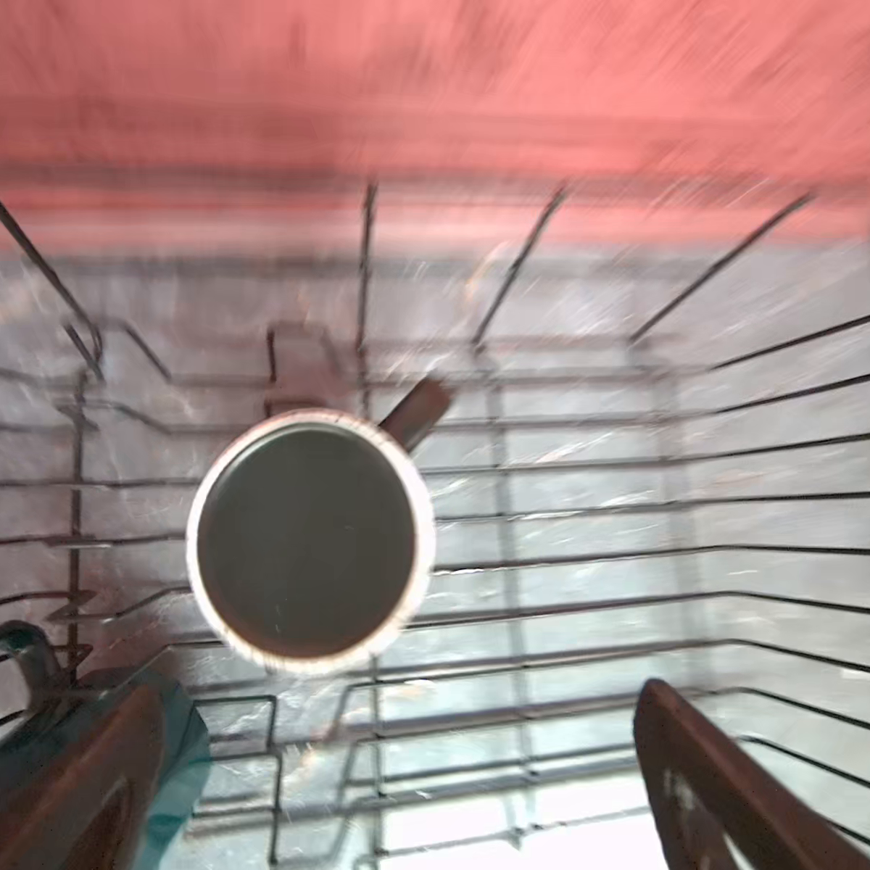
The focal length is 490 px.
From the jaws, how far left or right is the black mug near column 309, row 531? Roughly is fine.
Left by 3cm

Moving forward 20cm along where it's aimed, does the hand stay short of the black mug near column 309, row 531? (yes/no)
No

